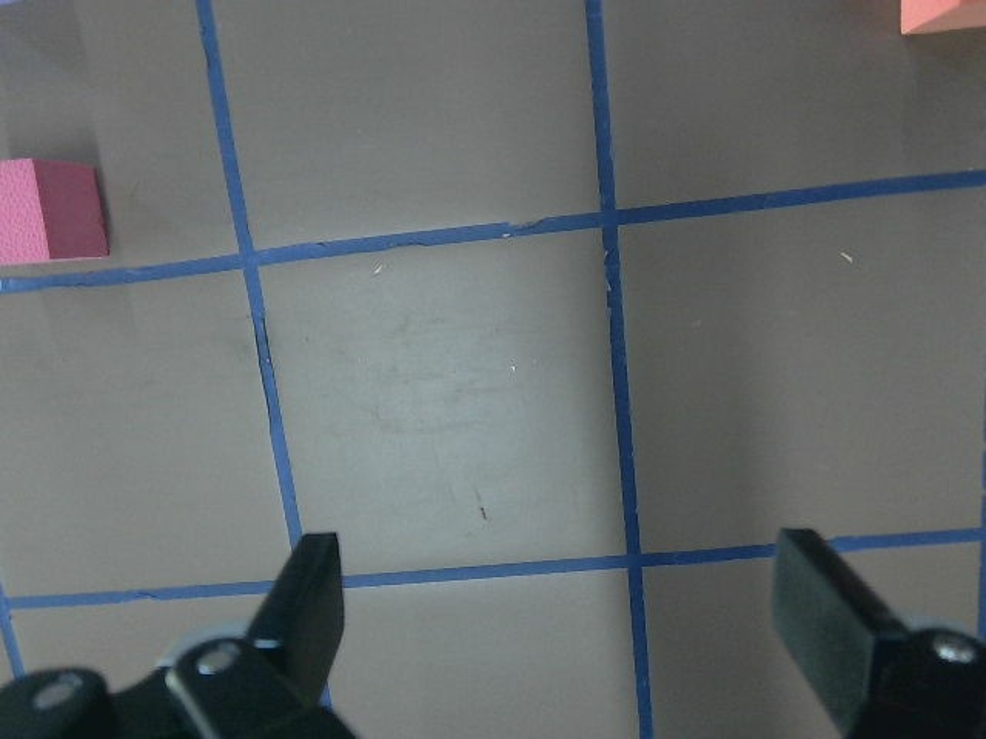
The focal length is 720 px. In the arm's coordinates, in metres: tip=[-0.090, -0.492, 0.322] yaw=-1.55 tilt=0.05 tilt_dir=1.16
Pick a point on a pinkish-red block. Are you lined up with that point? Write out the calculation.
Pinkish-red block: pixel (50, 199)
Going straight down, the gripper lands at: (554, 333)
Offset right in the picture ≈ -0.305 m
Offset up in the picture ≈ 0.092 m
Picture right, in the arm's axes = (cos(yaw), sin(yaw)) = (cos(-1.55), sin(-1.55)) = (0.021, -1.000)
Picture up, in the arm's axes = (-sin(yaw), cos(yaw)) = (1.000, 0.021)
Move = offset right × picture right + offset up × picture up = -0.305 × (0.021, -1.000) + 0.092 × (1.000, 0.021) = (0.086, 0.307) m
New position = tip + move = (-0.090, -0.492) + (0.086, 0.307) = (-0.004, -0.185) m
Distance to move = √(0.086² + 0.307²) = 0.319 m
Lined up (within 0.02 m)? 0.319 ≥ 0.02, so no
